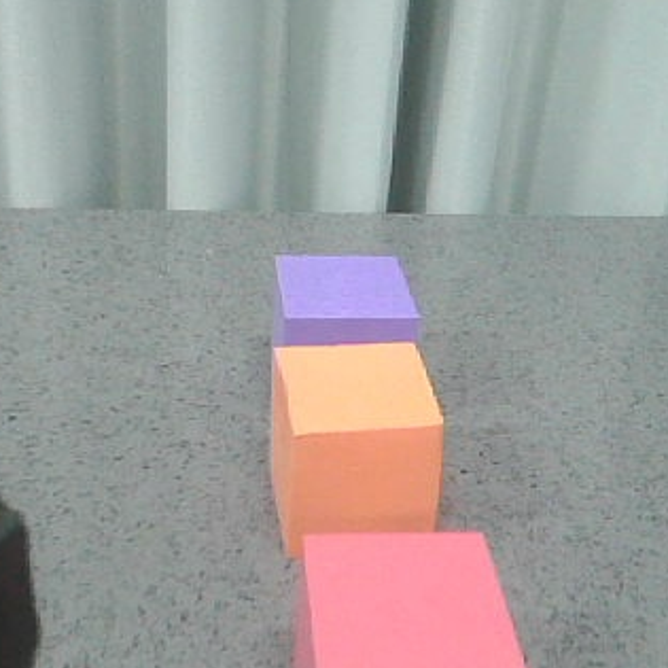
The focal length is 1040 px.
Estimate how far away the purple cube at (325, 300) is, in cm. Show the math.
Physical span ≈ 6.2 cm
Opposite edges: (276, 300), (412, 300)
Apparent span = 412 - 276 = 136 px
Depth = focal length * physical span / apparent span = 1040 * 6.2 / 136 = 47.4 cm
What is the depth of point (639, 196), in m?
0.74
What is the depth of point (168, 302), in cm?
57.1
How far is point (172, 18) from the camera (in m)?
0.62
